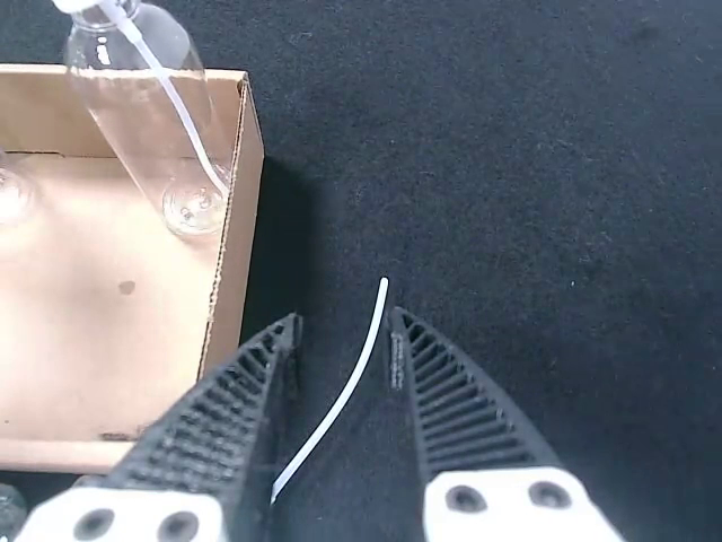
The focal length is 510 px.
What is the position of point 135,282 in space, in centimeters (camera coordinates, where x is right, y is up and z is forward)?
(-9.4, -0.8, 22.3)

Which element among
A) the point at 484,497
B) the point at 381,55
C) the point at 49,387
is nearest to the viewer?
the point at 484,497

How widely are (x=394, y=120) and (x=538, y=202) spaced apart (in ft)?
0.269

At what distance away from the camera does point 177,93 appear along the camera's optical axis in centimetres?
16.4

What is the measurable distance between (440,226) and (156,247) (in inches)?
5.04

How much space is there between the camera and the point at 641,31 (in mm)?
281

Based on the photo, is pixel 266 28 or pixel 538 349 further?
pixel 266 28

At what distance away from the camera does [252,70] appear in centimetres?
27.8

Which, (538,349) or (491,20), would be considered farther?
(491,20)

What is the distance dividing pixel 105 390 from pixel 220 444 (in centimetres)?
13.3

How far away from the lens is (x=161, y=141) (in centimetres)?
17.5

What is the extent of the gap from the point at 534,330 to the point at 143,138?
0.163 metres

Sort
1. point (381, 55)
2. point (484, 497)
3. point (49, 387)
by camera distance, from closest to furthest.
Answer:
point (484, 497) < point (49, 387) < point (381, 55)

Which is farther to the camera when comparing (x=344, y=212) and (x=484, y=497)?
(x=344, y=212)

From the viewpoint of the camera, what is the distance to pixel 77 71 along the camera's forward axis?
153mm

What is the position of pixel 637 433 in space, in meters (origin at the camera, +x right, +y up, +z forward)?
(0.104, -0.062, 0.189)

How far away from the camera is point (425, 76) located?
10.69 inches

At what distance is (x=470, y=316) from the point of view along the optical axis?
211mm

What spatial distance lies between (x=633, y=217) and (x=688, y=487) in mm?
111

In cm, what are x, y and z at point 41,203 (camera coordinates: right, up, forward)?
(-14.8, 2.9, 24.4)

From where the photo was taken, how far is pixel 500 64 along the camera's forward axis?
0.273 metres

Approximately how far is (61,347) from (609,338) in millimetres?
222

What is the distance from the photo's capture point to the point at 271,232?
0.232m
